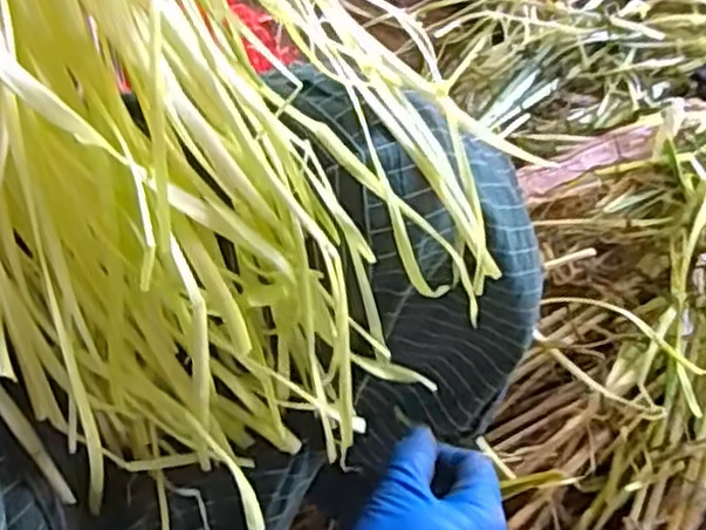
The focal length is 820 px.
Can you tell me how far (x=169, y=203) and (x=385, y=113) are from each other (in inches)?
4.21

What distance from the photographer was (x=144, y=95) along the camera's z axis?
303 mm

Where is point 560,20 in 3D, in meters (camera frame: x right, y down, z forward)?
(0.210, -0.251, 0.870)

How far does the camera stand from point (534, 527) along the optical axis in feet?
1.79

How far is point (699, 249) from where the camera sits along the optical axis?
0.61m

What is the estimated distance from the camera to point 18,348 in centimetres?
31.9

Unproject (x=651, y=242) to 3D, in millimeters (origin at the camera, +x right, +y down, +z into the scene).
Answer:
(218, -17, 630)

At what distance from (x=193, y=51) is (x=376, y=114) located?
8.8cm

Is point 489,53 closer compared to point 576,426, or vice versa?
point 576,426

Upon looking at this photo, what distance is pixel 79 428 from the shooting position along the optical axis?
1.082 feet

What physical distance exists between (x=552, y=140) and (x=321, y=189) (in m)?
0.50

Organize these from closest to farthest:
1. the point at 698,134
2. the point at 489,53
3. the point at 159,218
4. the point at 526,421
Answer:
the point at 159,218 < the point at 526,421 < the point at 698,134 < the point at 489,53

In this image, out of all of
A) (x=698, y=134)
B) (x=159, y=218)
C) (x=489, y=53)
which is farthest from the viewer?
(x=489, y=53)

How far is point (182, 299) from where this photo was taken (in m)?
0.33

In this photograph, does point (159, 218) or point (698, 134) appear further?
point (698, 134)

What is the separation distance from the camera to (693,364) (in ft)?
1.83

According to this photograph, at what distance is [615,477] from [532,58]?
1.507ft

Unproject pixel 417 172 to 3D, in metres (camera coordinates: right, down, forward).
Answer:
(0.027, -0.040, 0.360)

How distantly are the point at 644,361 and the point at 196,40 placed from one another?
398 mm

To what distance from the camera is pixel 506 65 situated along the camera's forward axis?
845 millimetres

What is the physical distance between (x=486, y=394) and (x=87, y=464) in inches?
10.71

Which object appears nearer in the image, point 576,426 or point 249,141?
point 249,141

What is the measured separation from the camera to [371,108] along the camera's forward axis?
0.36 meters
